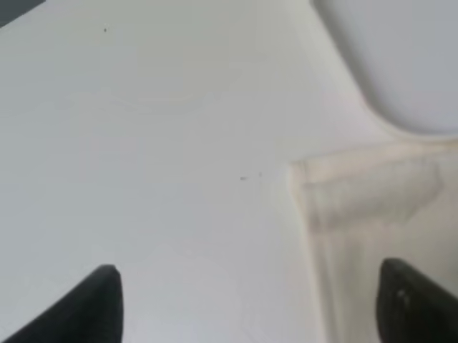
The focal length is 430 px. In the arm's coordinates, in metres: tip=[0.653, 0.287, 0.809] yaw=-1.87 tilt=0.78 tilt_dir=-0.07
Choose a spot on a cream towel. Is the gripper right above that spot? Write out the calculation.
Cream towel: at (374, 204)
Going straight down, the gripper lands at: (280, 300)
Offset right in the image ~ 0.046 m
Offset up in the image ~ 0.041 m
Image right, in the arm's axes = (cos(yaw), sin(yaw)) = (cos(-1.87), sin(-1.87)) = (-0.295, -0.956)
Image up, in the arm's axes = (-sin(yaw), cos(yaw)) = (0.956, -0.295)
Move = offset right * image right + offset up * image up = 0.046 * (-0.295, -0.956) + 0.041 * (0.956, -0.295) = (0.026, -0.056) m
Target = tip + move = (0.653, 0.287) + (0.026, -0.056) = (0.679, 0.231) m
Length of the move = sqrt(0.026**2 + (-0.056)**2) = 0.062 m
Lined up (within 0.02 m)? 0.062 >= 0.02, so no
